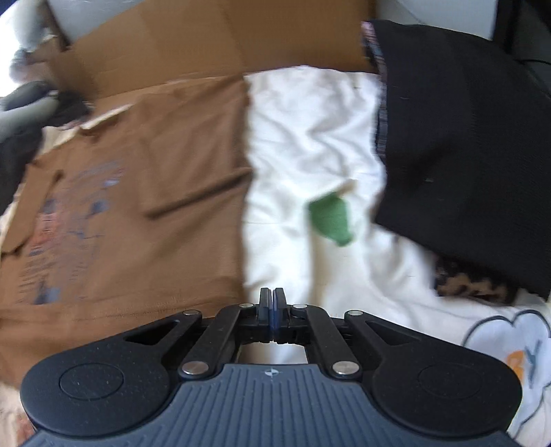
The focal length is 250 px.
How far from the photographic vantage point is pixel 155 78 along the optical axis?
489mm

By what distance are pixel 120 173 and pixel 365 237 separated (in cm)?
32.3

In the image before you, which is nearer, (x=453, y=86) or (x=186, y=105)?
(x=453, y=86)

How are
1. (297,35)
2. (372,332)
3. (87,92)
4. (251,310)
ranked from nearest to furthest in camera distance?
1. (372,332)
2. (251,310)
3. (297,35)
4. (87,92)

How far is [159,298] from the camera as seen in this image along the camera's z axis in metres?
0.21

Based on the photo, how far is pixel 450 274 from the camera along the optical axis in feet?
0.54

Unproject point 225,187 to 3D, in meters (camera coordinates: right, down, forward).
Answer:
(-0.049, -0.048, 0.262)

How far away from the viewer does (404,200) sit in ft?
0.61

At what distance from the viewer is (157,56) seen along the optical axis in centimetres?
42.8

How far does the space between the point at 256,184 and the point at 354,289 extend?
0.14m

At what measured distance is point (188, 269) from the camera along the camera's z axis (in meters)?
0.22

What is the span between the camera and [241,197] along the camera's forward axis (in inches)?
9.93

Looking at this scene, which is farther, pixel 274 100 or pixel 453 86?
pixel 274 100

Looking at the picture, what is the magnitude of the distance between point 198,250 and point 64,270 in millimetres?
205

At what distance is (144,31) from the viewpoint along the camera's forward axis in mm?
366

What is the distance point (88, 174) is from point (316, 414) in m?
0.44

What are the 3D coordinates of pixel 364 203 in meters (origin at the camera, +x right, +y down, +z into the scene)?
(0.083, -0.028, 0.223)

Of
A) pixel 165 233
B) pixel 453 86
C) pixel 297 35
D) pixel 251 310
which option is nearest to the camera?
pixel 251 310

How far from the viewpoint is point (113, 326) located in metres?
0.20

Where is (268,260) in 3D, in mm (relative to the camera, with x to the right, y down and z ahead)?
(-4, 22, 216)

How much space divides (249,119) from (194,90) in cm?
14.1

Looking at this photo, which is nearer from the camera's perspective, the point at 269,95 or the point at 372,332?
the point at 372,332

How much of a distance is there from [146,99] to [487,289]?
54.9cm
